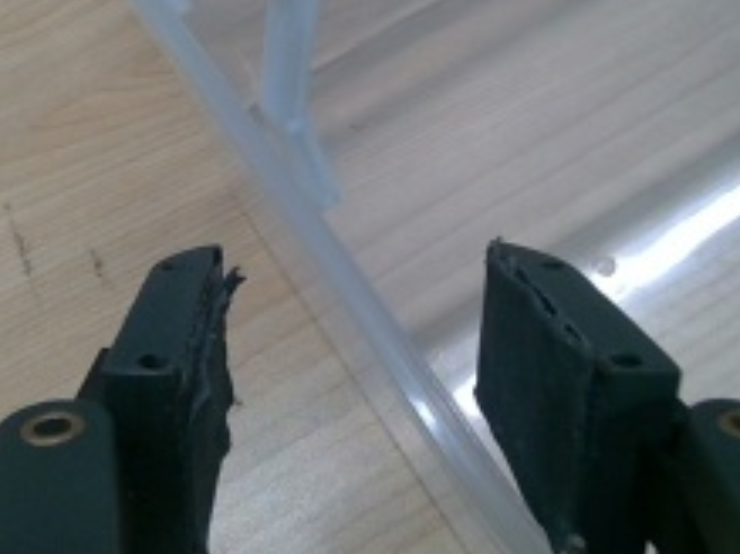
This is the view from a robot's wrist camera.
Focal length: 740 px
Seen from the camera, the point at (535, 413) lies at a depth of 9.2 cm.
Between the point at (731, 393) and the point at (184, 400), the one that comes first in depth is the point at (184, 400).
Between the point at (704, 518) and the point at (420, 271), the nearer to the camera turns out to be the point at (704, 518).
